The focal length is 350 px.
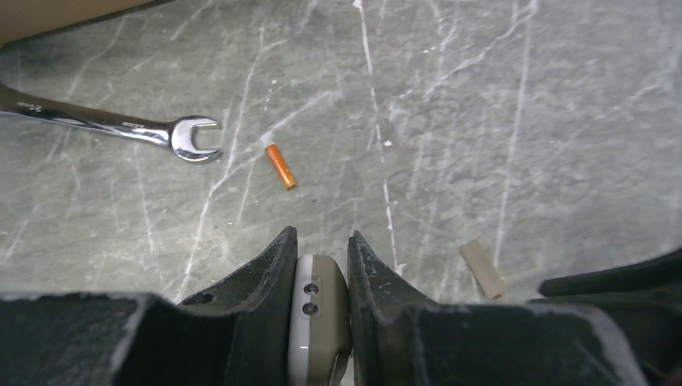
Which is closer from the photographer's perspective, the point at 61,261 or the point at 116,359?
the point at 116,359

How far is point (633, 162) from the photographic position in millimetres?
420

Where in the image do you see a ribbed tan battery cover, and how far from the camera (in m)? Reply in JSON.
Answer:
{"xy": [484, 268], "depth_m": 0.345}

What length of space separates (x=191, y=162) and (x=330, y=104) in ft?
0.469

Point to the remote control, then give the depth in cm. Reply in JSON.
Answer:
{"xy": [319, 305], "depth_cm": 11.0}

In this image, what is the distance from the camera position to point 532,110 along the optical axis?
0.402m

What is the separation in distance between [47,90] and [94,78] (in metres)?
0.037

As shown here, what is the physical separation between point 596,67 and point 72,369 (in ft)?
1.862

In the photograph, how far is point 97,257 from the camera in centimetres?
27.8

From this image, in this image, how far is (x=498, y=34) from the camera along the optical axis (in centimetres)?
41.4

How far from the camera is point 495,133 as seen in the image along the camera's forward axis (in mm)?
385

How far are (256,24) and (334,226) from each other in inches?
8.55

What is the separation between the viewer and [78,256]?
0.904 ft

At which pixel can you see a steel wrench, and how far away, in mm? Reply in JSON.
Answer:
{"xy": [121, 129], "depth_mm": 295}

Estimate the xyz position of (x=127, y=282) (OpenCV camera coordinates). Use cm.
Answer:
(-17.3, 7.1, 28.0)

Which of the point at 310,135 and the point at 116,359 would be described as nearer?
the point at 116,359

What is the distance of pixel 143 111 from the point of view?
308mm

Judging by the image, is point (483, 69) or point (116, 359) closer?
point (116, 359)

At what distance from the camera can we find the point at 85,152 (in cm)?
29.1

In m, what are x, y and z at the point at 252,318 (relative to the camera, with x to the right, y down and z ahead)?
(-0.017, 0.023, 0.065)
